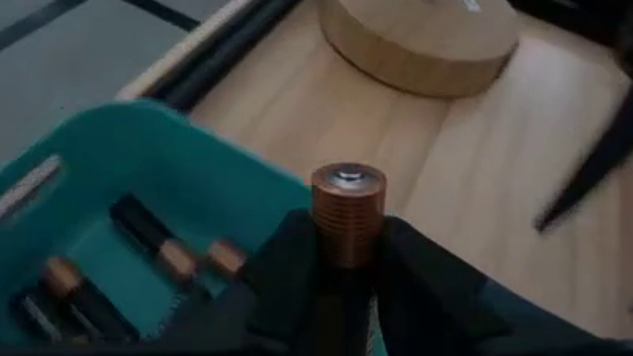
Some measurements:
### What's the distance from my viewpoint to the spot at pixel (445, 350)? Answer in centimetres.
6.8 cm.

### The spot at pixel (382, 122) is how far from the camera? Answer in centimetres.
31.4 cm.

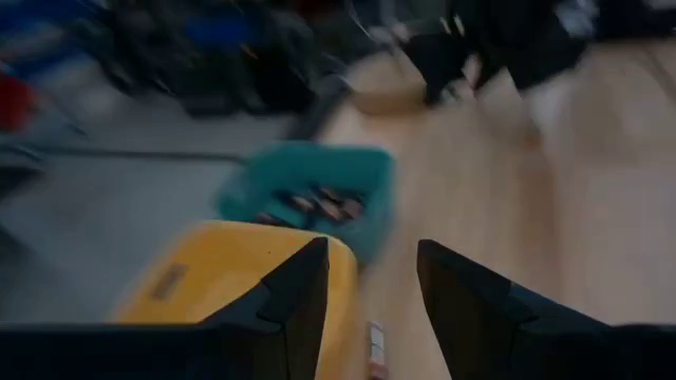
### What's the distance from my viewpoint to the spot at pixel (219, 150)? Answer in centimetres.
230.3 cm.

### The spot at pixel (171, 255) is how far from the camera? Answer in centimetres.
26.8 cm.

